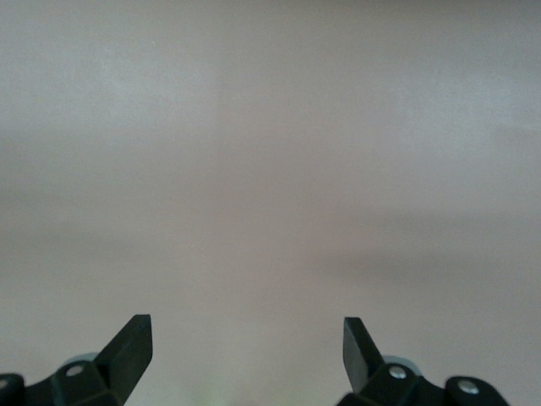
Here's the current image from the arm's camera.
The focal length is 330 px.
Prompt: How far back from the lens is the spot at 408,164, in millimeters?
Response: Estimated at 557 mm.

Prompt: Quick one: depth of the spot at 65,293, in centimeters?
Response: Approximately 61.1 cm.

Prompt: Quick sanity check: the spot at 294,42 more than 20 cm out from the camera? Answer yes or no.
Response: Yes.

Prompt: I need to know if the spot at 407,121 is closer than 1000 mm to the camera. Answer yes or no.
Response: Yes.

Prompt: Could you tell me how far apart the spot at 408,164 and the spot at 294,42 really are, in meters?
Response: My estimate is 0.276 m.

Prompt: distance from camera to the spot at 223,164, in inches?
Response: 22.1 in, roughly.

